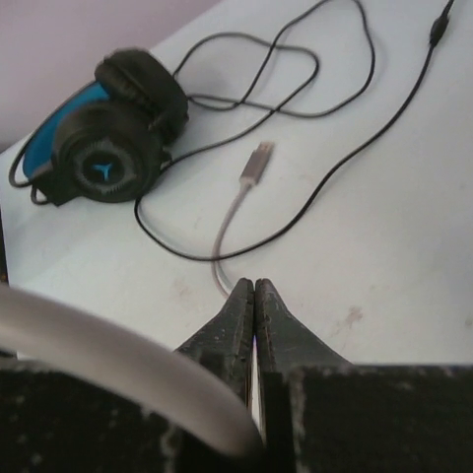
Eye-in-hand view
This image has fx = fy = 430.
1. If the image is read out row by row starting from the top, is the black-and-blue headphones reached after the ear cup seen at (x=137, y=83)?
Yes.
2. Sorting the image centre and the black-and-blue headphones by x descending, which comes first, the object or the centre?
The centre.
